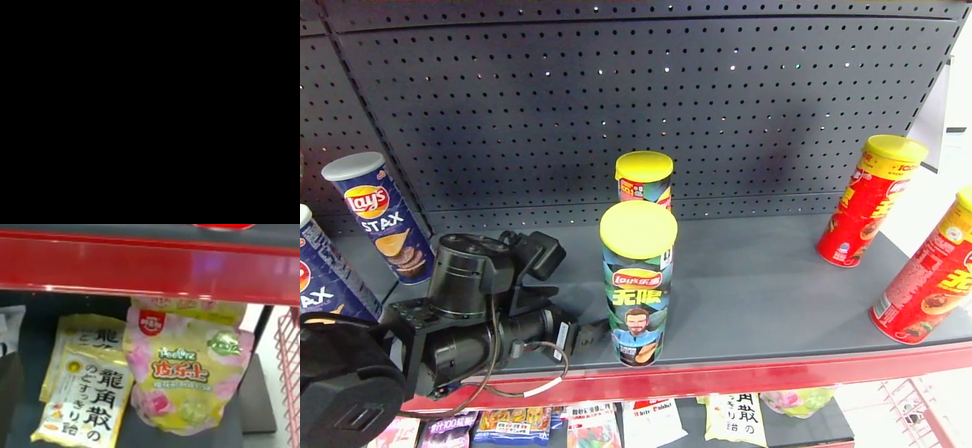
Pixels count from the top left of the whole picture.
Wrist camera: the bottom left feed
* **the snack bags at (107,386) width:** 0.12 m
* **the snack bags at (107,386) depth value:** 0.65 m
